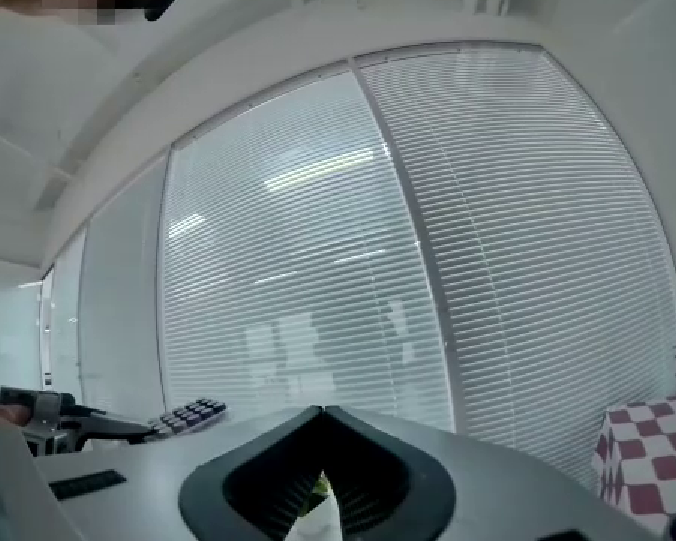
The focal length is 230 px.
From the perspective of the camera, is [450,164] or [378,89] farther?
[378,89]

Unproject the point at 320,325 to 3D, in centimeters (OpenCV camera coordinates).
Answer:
(-5.1, 15.8, 62.8)

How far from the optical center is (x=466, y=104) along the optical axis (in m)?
0.687

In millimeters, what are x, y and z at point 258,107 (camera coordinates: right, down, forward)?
(-362, -772, 916)

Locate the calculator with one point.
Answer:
(186, 417)

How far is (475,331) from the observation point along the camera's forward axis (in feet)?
1.753

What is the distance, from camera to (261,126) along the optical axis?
0.872 m

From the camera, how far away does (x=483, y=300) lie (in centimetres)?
54.8

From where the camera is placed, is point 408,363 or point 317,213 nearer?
point 408,363

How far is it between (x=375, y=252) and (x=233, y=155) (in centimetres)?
74.1

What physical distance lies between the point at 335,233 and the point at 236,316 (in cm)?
41.9

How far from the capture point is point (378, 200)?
677mm

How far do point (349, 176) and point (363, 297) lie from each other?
0.396 meters

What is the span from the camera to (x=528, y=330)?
50.0cm

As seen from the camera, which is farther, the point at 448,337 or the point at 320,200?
the point at 320,200

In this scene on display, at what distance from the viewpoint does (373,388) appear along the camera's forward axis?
1.825 feet

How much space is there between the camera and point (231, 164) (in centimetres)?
85.6

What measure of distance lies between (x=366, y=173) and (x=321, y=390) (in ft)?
2.226
